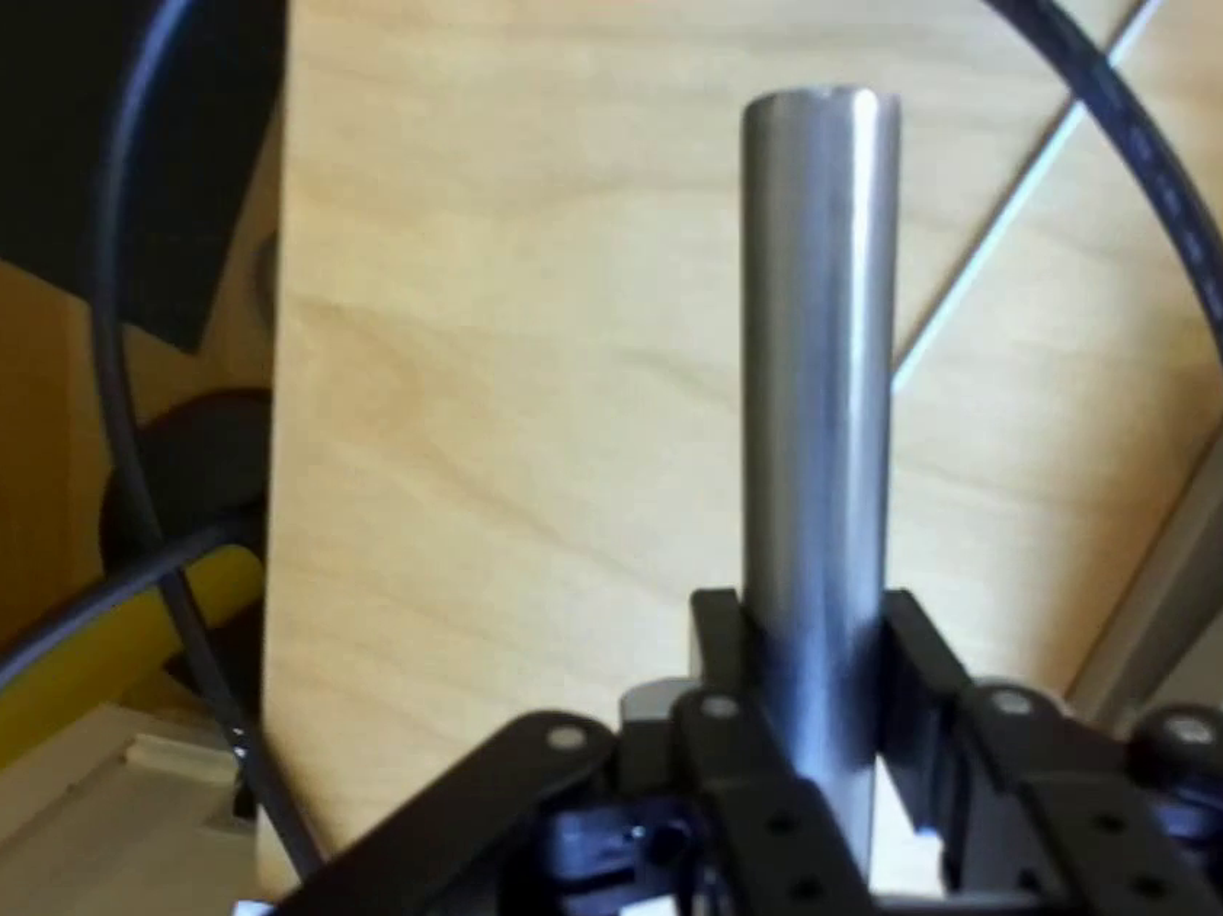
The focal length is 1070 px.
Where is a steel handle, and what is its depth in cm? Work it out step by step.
Pixel: (820, 362)
Opposite edges: (743, 478), (887, 478)
Span in the image = 887 − 743 = 144 px
True span ≈ 2.0 cm
Depth = focal length × true span ÷ span in the image = 1070 × 2.0 ÷ 144 = 14.9 cm
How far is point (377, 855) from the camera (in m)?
0.100
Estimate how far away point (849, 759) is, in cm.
15.8
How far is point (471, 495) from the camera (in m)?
0.247
